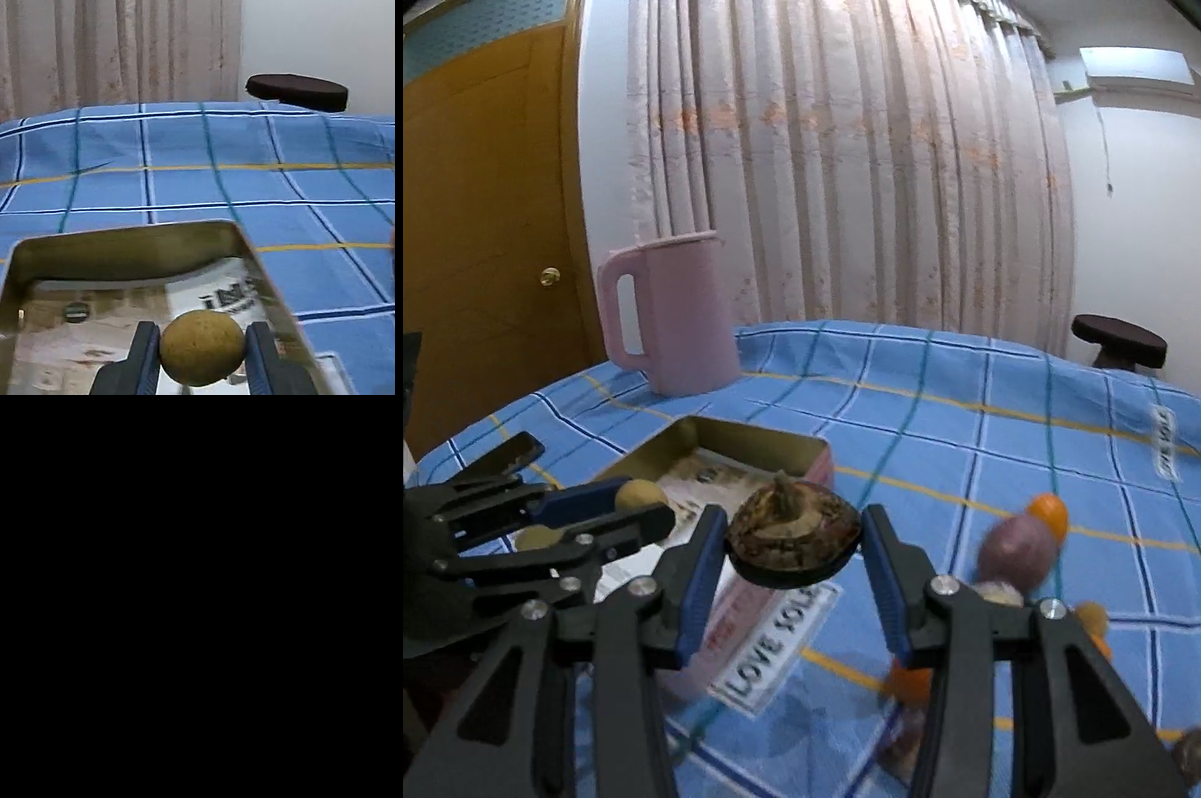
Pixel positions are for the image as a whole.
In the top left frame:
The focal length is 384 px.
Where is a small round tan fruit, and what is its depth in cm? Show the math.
Location: (202, 348)
Endpoints: (203, 310), (203, 386)
Apparent span = 386 - 310 = 76 px
True span ≈ 2.3 cm
Depth = focal length * true span / apparent span = 384 * 2.3 / 76 = 11.6 cm
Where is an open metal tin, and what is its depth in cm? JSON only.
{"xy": [127, 242], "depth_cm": 24.8}
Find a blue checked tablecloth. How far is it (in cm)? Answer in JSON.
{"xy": [195, 167], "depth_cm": 42.9}
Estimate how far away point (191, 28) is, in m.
1.937
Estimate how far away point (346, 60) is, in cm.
229.4
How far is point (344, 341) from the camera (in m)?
0.220
